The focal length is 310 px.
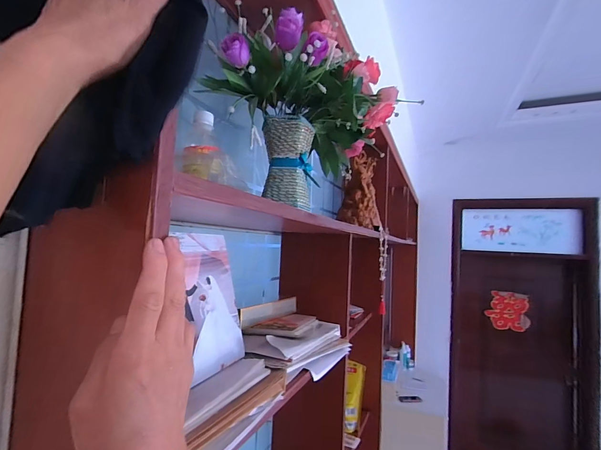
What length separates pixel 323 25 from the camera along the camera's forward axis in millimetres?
560

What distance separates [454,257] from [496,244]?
1.062 feet

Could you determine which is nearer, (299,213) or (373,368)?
(299,213)

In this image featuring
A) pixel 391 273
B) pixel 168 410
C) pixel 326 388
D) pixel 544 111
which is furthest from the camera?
pixel 391 273

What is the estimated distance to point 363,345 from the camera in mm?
1292

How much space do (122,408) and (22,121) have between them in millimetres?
180

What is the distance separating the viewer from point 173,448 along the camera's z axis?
22.2 centimetres

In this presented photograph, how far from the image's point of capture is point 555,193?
200.9 cm

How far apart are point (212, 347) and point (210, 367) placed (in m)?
0.03

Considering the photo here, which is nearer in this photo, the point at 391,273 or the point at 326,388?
the point at 326,388

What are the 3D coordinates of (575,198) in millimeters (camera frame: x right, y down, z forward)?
(1713, -168, 1943)

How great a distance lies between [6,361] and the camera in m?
0.30

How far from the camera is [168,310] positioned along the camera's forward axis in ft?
0.77

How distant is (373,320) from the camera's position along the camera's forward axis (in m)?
1.28

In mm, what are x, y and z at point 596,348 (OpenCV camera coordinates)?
(1884, 787, 1982)

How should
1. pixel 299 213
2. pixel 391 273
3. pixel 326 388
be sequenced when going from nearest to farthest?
pixel 299 213 < pixel 326 388 < pixel 391 273

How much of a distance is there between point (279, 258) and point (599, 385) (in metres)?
2.40

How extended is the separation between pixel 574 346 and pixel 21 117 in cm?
291.9

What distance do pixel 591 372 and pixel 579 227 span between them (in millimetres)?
973

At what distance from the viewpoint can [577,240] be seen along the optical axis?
6.395ft

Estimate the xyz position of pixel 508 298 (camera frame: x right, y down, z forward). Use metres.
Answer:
(1.619, 0.571, 2.430)

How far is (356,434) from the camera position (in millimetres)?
1095

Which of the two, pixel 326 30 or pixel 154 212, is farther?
pixel 326 30
